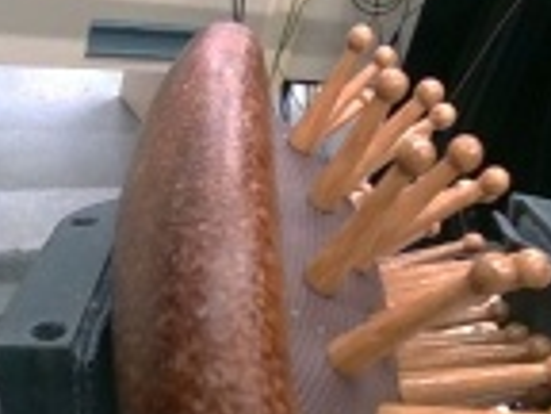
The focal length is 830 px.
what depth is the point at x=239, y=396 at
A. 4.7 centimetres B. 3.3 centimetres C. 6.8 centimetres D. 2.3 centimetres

C

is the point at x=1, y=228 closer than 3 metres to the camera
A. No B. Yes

B

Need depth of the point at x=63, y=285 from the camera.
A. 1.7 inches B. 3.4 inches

B

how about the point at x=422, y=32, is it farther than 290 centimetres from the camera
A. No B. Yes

A

